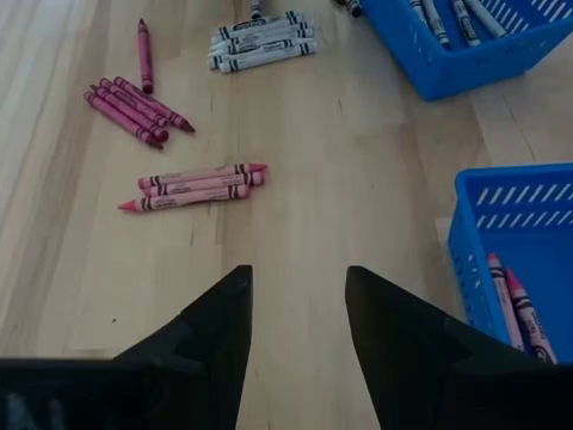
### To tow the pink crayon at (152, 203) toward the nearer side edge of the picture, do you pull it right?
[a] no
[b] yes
a

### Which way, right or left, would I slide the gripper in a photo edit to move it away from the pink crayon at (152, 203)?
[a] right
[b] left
a

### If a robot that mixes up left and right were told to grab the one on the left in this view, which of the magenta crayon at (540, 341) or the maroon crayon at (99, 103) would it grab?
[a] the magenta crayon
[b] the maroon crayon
a

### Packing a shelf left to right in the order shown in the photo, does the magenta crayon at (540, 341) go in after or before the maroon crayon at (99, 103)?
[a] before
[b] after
b

